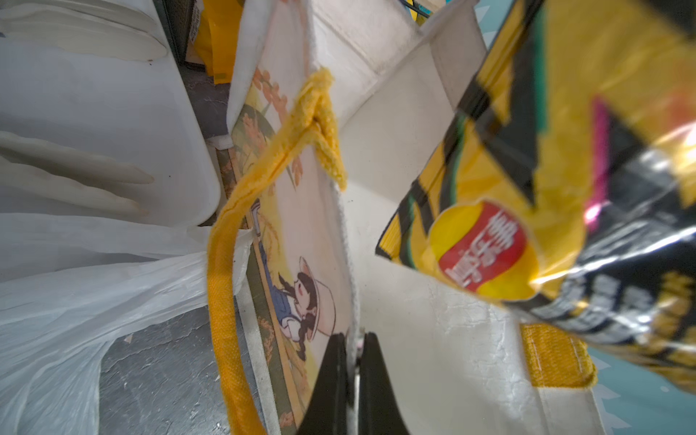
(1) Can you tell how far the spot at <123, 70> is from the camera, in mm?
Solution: Roughly 217 millimeters
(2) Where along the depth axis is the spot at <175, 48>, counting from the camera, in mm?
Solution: Roughly 249 millimeters
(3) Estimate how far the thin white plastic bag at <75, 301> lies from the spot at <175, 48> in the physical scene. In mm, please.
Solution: Roughly 230 millimeters
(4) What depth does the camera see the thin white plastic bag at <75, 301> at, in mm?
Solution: Roughly 157 millimeters
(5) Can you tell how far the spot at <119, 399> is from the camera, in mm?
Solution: Roughly 178 millimeters
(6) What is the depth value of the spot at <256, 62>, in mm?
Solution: Roughly 115 millimeters
